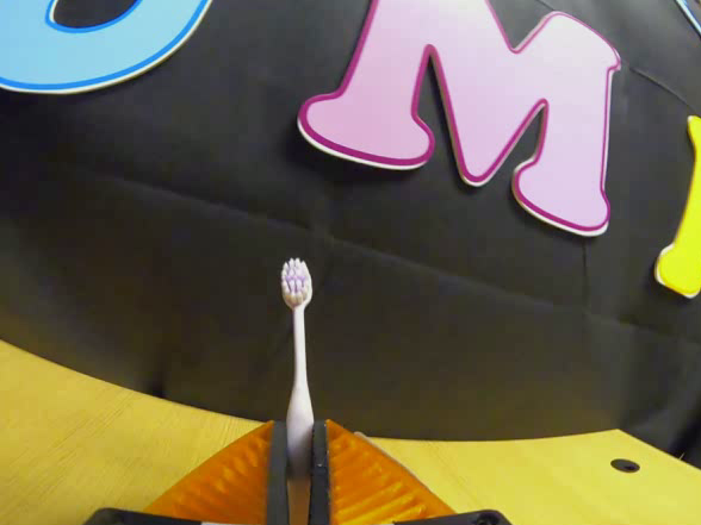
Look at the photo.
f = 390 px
What's the camera depth reading for the spot at 208,37? (in cm)
=> 26.3 centimetres
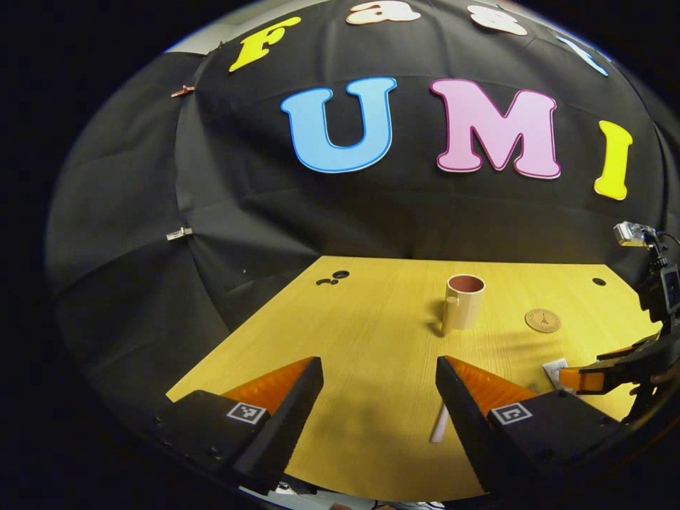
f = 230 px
What's the camera depth reading for the spot at 410,100? (in cm)
=> 43.2 centimetres
